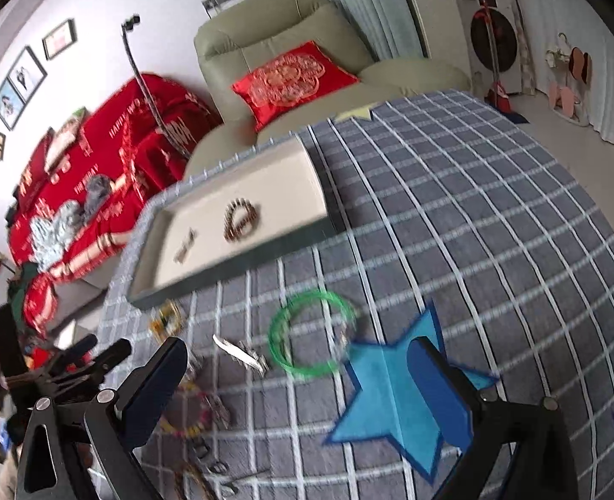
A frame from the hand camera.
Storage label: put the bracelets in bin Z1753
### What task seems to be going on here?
Sorting small accessories into a box

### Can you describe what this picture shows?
A black gripper hovers over a table with a grey checked cloth, where bracelets, a silver clip, a blue star and a shallow box are laid out, with a red-covered sofa and a green armchair behind.

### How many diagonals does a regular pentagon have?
A regular pentagon has five diagonals.

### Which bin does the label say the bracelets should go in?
Bin Z1753

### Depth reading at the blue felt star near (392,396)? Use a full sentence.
The distance from the camera to the blue felt star near (392,396) is 159 mm.

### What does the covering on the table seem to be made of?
It seems to be made of fabric.

